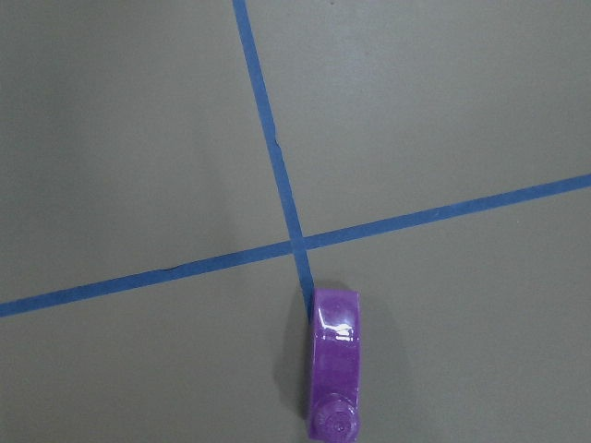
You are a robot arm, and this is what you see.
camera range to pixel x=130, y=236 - 0.319 m.
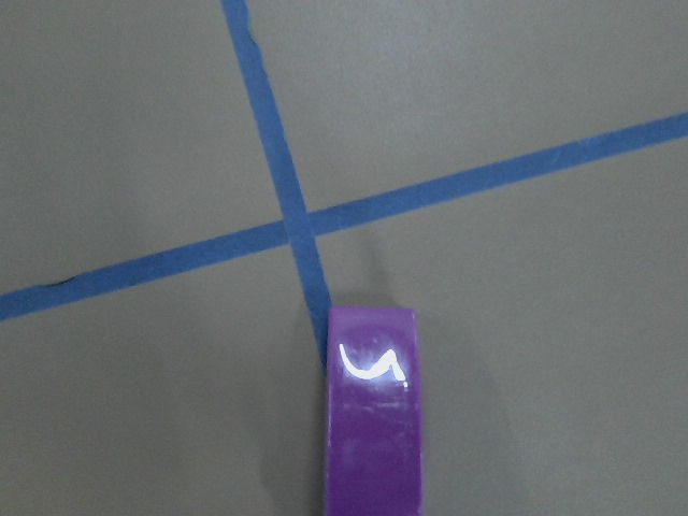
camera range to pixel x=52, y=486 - 0.188 m.
